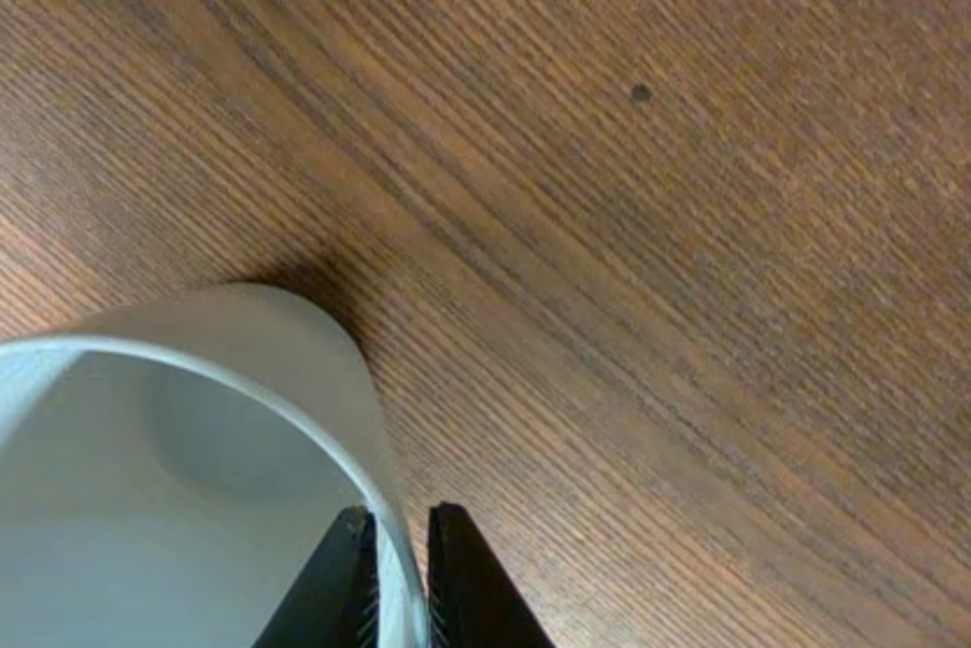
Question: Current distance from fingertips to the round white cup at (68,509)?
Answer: My estimate: 6.8 cm.

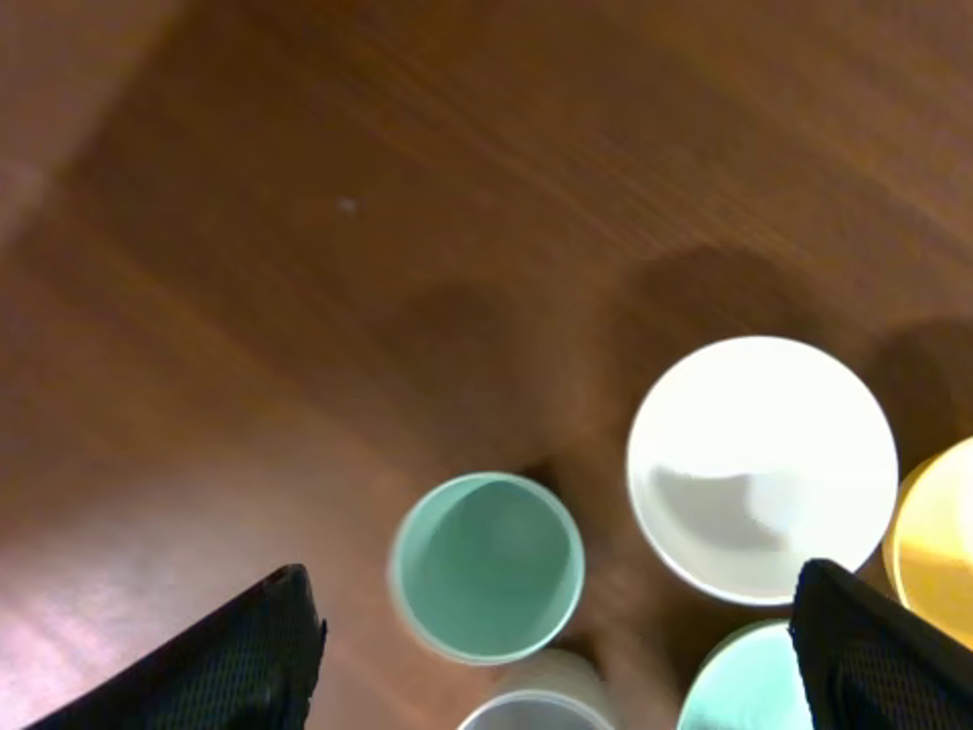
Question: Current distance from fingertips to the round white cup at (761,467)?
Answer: My estimate: 26.8 cm.

